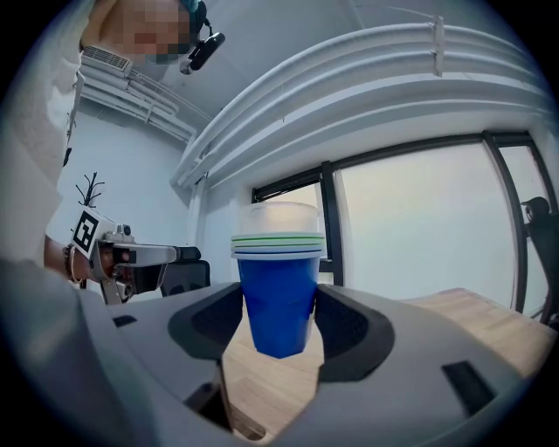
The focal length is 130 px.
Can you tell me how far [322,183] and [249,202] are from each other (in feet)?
2.934

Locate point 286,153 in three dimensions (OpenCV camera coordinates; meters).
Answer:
(0.069, -0.556, 1.103)

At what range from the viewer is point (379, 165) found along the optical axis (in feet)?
3.012

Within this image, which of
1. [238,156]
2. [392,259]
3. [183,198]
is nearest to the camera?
[392,259]

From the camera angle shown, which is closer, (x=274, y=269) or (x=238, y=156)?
(x=274, y=269)

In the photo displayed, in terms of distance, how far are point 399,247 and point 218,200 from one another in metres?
1.968

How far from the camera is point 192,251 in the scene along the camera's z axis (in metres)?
1.159

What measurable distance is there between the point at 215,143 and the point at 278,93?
1.328m

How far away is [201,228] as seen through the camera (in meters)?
1.742

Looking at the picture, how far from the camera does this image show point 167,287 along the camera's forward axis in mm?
778

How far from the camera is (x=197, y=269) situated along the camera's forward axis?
1.107m

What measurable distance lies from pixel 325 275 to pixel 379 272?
0.426 meters

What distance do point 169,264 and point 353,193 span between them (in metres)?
1.728

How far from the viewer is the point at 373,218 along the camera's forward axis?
2.923 ft

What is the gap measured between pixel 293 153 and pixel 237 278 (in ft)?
4.332

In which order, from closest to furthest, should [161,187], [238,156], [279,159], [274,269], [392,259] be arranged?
[274,269] < [392,259] < [279,159] < [238,156] < [161,187]

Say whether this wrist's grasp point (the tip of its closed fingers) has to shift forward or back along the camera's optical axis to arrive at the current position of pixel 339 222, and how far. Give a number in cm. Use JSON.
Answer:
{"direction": "forward", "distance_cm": 86.3}

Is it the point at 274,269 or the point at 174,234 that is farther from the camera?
the point at 174,234

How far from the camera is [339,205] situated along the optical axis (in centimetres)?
104.1

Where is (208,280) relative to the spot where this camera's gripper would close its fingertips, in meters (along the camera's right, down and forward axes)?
(-0.682, 0.582, 0.998)

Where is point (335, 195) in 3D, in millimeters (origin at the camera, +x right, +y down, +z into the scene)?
(473, -170, 1036)

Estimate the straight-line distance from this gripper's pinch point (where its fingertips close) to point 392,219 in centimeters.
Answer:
110.2

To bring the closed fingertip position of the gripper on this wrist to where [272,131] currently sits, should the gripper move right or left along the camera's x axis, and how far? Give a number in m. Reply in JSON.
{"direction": "left", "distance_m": 0.058}

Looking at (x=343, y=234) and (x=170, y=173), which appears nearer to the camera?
(x=343, y=234)

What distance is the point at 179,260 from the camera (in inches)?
40.20

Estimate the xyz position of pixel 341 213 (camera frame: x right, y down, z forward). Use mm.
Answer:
(525, -17, 1033)

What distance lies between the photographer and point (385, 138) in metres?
0.760
